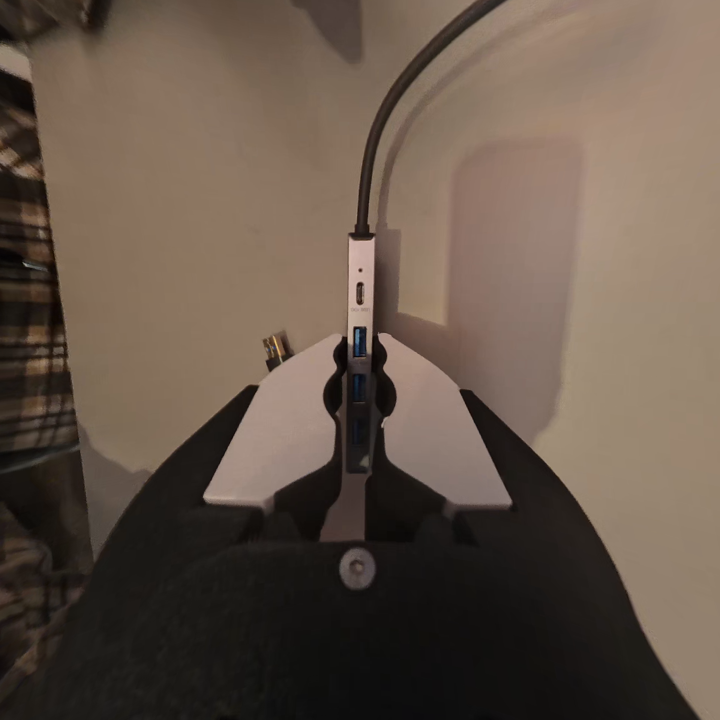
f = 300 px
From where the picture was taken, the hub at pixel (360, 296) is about 12.2 cm away.
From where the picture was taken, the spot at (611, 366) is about 12.3 cm away.
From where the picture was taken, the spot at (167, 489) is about 6.4 cm away.
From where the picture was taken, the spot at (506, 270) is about 13.2 cm away.
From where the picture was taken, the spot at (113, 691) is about 3.7 cm away.
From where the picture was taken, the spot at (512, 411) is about 14.0 cm away.
